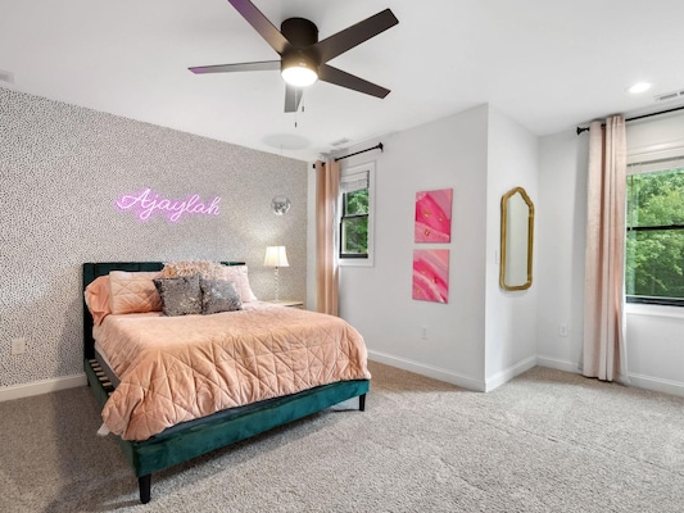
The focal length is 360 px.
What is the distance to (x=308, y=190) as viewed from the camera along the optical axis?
509cm

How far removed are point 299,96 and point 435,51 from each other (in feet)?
3.34

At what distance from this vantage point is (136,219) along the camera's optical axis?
12.1 feet

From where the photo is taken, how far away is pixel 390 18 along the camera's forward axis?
1628 mm

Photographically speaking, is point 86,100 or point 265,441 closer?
point 265,441

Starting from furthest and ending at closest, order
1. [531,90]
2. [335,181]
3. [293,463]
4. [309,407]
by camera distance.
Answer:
[335,181], [531,90], [309,407], [293,463]

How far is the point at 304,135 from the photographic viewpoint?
13.4ft

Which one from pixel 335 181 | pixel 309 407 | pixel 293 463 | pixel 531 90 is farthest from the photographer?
pixel 335 181

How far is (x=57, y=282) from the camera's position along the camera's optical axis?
3262 millimetres

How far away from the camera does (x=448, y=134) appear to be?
3435 millimetres

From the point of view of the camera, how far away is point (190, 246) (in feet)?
13.2

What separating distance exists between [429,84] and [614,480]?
2.86 meters

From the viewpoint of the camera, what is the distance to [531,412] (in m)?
2.72

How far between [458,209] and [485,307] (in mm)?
937

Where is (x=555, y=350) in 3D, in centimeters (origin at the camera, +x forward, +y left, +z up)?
(378, -231, -102)

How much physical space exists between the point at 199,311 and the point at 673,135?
445 centimetres

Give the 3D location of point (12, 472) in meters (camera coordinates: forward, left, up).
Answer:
(1.99, 1.79, -1.17)

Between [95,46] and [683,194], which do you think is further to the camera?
[683,194]

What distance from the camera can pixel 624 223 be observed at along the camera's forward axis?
323cm

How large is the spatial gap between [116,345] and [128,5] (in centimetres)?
202

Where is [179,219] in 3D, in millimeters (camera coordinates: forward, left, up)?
(3957, 1762, 394)

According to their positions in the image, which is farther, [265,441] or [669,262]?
[669,262]

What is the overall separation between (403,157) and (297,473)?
309 centimetres
